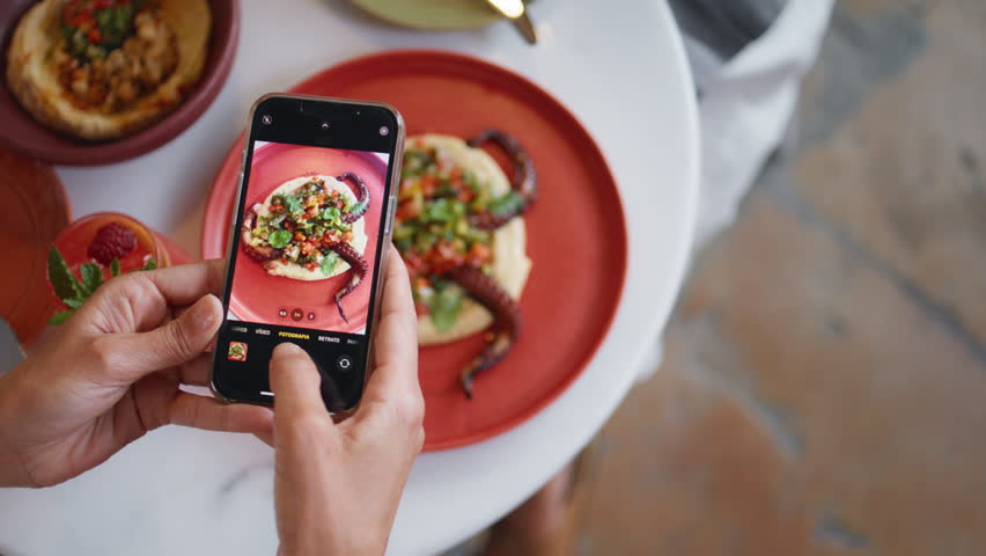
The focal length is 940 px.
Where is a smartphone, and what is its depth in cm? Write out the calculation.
Position in the image: (308, 242)
Edge pixels: (271, 404), (336, 99)
Size in the image = √((336 - 271)² + (404 - 99)²) = 312 px
Actual size ≈ 15.3 cm
Depth = focal length × actual size / size in the image = 940 × 15.3 / 312 = 46.1 cm
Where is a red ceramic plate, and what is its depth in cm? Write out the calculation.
Position in the image: (553, 232)
Edge pixels: (414, 51), (564, 388)
Size in the image = √((564 - 414)² + (388 - 51)²) = 369 px
Actual size ≈ 21.0 cm
Depth = focal length × actual size / size in the image = 940 × 21.0 / 369 = 53.5 cm
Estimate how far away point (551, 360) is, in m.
0.526
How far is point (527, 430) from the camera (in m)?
0.520
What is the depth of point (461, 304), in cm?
53.8
